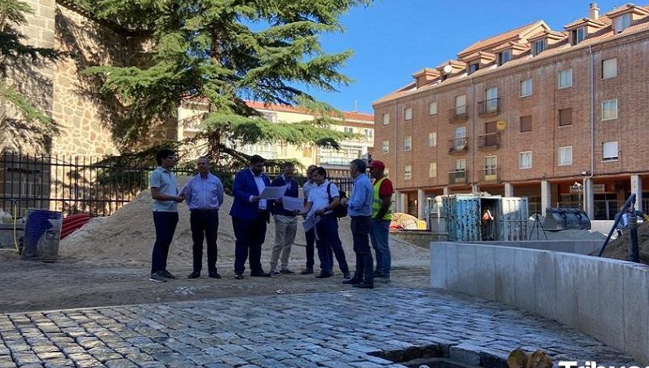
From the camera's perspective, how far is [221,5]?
20114 mm

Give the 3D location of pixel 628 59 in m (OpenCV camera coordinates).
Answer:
(18.11, -7.45, 38.24)

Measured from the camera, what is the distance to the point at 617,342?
4659 mm

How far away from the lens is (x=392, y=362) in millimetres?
4215

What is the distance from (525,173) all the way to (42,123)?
3429cm

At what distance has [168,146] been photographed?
22.4 m

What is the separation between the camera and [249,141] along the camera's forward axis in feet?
65.8

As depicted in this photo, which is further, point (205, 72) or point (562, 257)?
point (205, 72)

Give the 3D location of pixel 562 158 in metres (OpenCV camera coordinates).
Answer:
(15.66, -1.66, 41.95)

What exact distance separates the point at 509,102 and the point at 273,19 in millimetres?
27927

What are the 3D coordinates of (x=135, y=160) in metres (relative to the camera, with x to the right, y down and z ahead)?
(-6.62, -0.83, 21.82)

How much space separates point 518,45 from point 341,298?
44.2 m

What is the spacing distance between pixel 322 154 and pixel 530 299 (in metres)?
55.1

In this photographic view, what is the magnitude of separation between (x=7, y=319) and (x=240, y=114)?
16287 millimetres

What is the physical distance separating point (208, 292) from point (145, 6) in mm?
15843

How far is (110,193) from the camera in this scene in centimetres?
1969

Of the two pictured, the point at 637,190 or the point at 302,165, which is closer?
the point at 302,165

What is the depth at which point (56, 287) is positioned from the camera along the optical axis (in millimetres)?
8715

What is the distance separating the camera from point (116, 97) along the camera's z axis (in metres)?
23.8

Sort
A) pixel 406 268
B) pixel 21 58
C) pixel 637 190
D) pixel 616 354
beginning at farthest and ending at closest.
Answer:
1. pixel 637 190
2. pixel 21 58
3. pixel 406 268
4. pixel 616 354

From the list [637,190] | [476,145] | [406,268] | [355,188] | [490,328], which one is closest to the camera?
[490,328]

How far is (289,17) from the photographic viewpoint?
21.5m

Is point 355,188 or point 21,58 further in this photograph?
point 21,58
